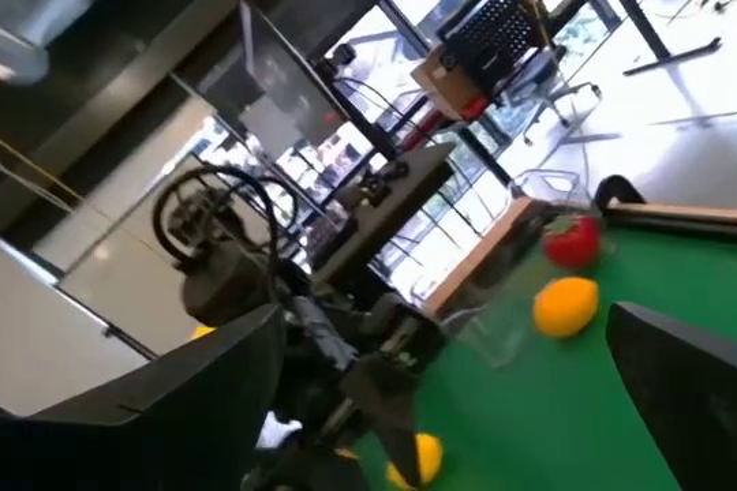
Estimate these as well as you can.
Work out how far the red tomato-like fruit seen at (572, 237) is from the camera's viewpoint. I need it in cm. 53.6 centimetres
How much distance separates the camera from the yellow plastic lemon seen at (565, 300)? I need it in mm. 476 millimetres
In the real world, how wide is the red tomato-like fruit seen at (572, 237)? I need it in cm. 6.6 centimetres
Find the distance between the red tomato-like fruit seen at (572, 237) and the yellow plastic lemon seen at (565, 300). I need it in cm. 9.6 centimetres
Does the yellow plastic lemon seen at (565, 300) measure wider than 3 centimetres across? yes
